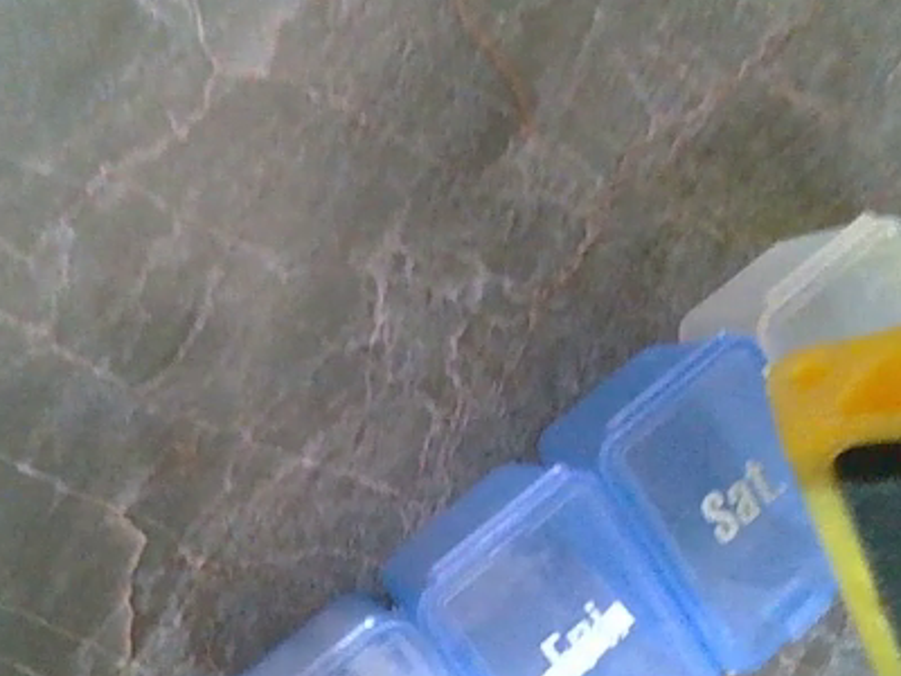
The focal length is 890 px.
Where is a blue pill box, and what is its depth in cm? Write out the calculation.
Pixel: (674, 431)
Edges: (621, 368), (827, 607)
Apparent size = √((827 - 621)² + (607 - 368)²) = 316 px
Physical size ≈ 4.2 cm
Depth = focal length · physical size / apparent size = 890 · 4.2 / 316 = 11.8 cm
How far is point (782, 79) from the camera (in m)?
0.14
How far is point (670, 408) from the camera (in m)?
0.11
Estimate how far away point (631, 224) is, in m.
0.13
